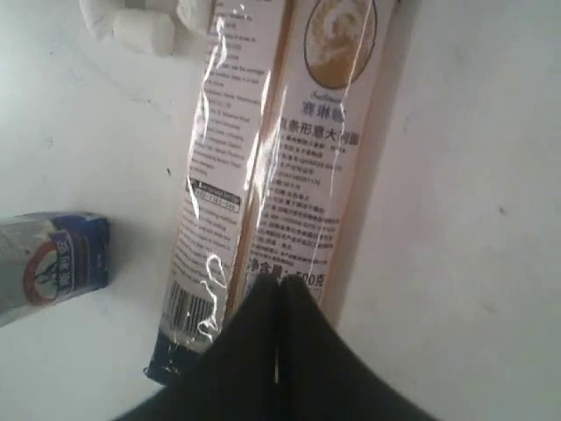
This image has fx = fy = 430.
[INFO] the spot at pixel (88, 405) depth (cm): 30.3
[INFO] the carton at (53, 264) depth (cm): 23.8
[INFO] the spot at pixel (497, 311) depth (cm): 20.3
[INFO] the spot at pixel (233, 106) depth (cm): 21.4
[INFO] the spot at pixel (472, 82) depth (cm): 19.7
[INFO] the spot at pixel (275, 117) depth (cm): 20.2
